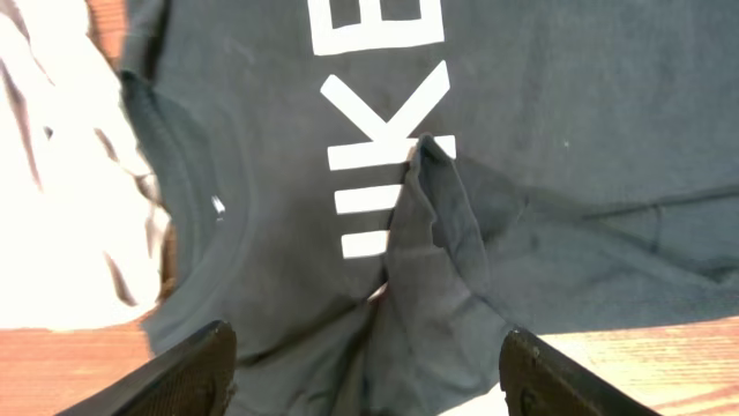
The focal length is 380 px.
**Question:** From the wrist camera, does the black T-shirt seen at (554, 173) show up left or right of the gripper?
(A) right
(B) left
**Answer:** A

**Question:** How far does the hand have to reach forward to get level with the black T-shirt seen at (554, 173)?
(A) 28.2 cm
(B) 15.9 cm
**Answer:** B

**Question:** gap between jaw tips and the pale garment seen at (58, 198)?
(A) 24.7 cm
(B) 12.6 cm
(C) 48.3 cm
**Answer:** A

